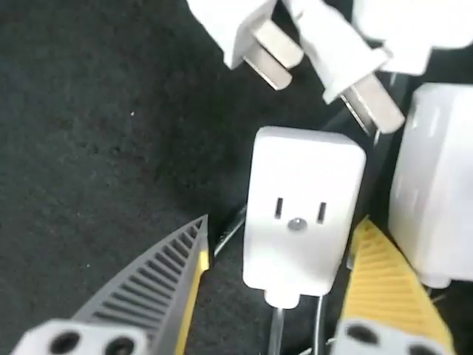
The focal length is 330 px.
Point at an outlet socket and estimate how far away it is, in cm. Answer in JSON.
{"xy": [303, 185], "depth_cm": 10.9}
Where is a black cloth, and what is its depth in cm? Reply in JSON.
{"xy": [89, 111], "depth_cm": 14.8}
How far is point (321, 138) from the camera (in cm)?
10.8
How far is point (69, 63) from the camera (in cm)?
14.4
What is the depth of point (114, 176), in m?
0.153
